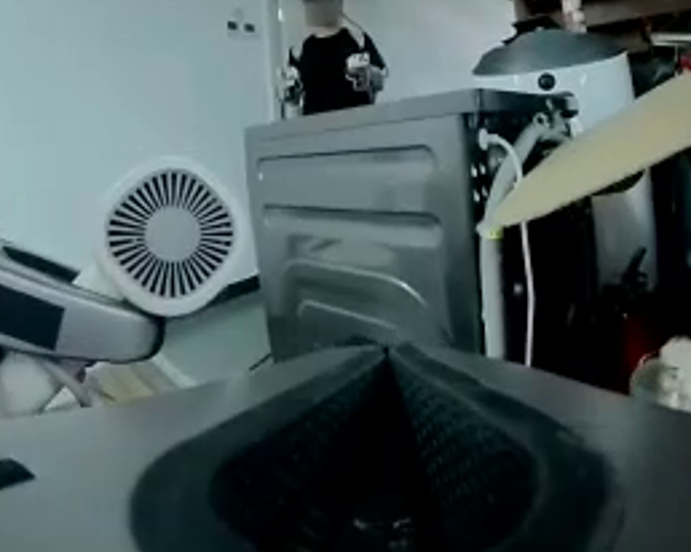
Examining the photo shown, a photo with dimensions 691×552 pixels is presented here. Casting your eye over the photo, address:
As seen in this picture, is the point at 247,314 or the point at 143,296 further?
the point at 247,314

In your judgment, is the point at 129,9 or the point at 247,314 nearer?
the point at 129,9

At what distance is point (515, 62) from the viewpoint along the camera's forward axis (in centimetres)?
100.3

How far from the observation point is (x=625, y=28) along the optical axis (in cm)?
155.1

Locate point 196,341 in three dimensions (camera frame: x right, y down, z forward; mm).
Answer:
(-707, 331, 1992)

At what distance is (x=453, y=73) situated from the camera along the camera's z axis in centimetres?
326.1

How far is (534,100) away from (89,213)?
6.131 ft

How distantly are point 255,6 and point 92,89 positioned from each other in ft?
3.410

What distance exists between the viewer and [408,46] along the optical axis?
110.28 inches

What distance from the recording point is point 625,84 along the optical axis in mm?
916

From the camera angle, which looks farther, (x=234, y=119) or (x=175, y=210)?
(x=234, y=119)

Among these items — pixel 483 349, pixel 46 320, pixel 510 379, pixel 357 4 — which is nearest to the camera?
pixel 510 379

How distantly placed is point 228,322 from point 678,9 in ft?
9.161

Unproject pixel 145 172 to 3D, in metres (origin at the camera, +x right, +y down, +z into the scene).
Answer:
(-0.092, -0.042, 0.174)

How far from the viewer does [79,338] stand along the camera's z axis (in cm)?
17.3

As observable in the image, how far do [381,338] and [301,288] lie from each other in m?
0.198

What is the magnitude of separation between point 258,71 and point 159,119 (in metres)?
0.646

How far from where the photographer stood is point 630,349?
0.732 meters

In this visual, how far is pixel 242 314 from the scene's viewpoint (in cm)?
223.5

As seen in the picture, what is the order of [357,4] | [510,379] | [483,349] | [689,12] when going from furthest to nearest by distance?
[357,4] > [689,12] > [483,349] > [510,379]

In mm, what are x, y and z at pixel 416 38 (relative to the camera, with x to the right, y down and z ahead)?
(557, -1893, 2847)

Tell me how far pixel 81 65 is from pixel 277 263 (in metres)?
1.531

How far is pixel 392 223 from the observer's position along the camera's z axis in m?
0.585
